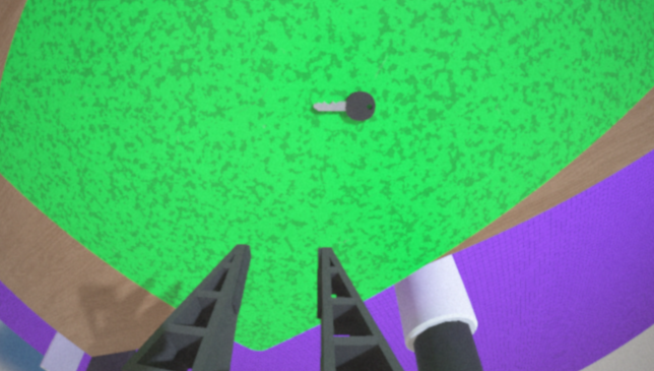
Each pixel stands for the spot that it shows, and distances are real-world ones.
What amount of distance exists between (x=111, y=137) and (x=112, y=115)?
0.78 inches

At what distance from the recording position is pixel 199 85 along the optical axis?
0.196 m

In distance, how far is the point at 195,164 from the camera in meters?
0.227

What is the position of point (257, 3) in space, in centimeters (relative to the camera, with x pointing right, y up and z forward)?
(-4.1, 11.1, 17.0)

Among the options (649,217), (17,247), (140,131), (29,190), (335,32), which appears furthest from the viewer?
(649,217)

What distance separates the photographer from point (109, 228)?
260 millimetres

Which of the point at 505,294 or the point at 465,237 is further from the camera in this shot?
the point at 505,294

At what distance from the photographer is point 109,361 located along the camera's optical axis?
1900mm

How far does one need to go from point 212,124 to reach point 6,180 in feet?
0.901

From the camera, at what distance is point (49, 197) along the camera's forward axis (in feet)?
0.782

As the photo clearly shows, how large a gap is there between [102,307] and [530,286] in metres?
2.043

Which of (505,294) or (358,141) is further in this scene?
(505,294)

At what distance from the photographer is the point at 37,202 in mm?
241

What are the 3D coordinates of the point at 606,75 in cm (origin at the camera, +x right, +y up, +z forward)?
(23.6, 9.6, 18.5)

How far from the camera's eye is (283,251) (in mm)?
275

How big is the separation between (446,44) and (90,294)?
47.2 cm

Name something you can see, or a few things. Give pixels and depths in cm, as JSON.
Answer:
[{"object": "key", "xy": [352, 106], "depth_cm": 20.4}]

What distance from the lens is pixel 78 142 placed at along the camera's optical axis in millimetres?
211
